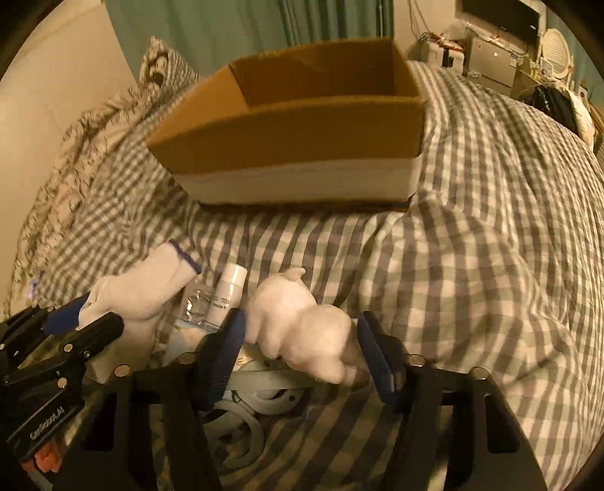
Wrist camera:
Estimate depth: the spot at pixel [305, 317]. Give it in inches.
About 5.1 inches.
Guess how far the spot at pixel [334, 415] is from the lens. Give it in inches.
Roughly 3.8 inches.
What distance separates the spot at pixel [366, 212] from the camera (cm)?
I'd say 18.3 centimeters.
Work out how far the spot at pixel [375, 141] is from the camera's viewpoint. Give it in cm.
12.3 centimeters, roughly.
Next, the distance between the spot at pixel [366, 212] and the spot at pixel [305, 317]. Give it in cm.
Roughly 10.2 centimeters in a straight line.
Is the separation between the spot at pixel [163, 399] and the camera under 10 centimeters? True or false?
true
